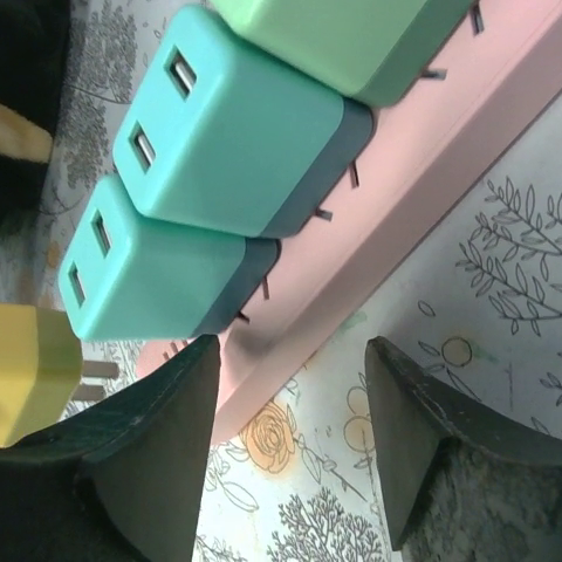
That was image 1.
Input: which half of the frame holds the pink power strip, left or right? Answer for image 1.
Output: Right.
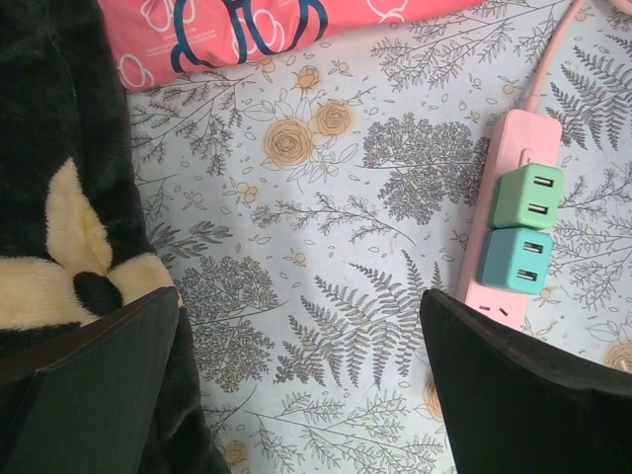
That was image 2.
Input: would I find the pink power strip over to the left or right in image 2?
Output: Right.
